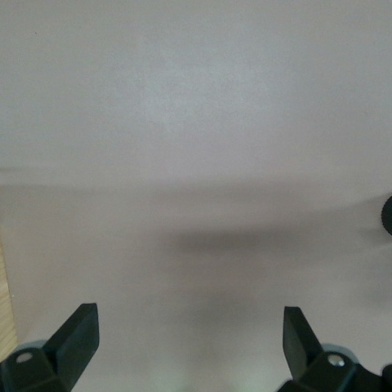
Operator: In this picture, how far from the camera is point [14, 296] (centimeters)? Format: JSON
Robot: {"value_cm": 61.2}
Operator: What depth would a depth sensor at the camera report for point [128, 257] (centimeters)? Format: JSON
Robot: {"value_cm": 58.3}
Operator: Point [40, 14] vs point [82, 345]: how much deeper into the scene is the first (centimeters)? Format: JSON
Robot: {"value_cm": 37.4}
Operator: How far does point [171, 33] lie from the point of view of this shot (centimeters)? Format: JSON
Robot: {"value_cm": 50.6}
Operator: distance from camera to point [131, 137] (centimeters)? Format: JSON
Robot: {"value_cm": 54.1}
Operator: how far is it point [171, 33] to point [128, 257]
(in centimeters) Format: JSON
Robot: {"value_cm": 38.7}
